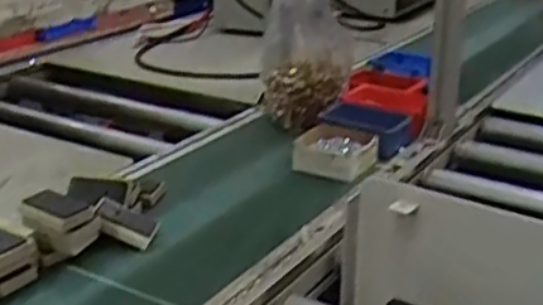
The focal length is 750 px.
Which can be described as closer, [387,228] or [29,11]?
[387,228]

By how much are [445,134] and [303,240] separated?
18.33 inches

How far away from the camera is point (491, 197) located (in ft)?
3.87

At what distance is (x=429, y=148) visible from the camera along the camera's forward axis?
127.0 cm

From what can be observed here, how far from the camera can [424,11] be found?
5.581ft

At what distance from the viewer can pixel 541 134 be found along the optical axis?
50.91 inches

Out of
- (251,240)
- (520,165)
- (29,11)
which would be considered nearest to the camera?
(29,11)

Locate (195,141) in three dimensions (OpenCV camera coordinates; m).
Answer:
(-0.130, -0.018, 1.288)

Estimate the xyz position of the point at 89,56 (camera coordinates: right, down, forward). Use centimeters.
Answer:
(-41.2, -21.8, 172.7)

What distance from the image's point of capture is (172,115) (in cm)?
144.1

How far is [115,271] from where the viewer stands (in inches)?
35.34

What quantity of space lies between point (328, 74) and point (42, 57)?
0.75 m

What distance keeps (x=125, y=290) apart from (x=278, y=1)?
62.1 centimetres

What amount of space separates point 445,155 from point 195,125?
469 millimetres

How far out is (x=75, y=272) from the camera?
34.69 inches

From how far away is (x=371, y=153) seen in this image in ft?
3.79

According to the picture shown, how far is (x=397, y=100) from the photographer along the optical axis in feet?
4.38

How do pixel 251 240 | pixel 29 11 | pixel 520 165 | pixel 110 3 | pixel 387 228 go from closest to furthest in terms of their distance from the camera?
pixel 387 228, pixel 29 11, pixel 110 3, pixel 251 240, pixel 520 165

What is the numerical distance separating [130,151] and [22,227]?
36.0cm

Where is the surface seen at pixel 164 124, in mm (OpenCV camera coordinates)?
(-205, -54, 1459)

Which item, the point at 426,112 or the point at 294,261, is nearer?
the point at 294,261

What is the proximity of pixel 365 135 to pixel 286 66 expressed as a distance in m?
0.21

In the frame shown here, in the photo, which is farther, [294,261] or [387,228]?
[294,261]
